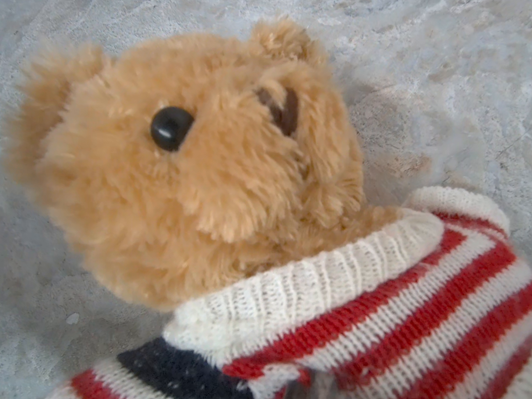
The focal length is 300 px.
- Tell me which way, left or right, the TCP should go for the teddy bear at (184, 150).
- That's left.
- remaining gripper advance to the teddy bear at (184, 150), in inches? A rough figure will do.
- Still 2 inches.
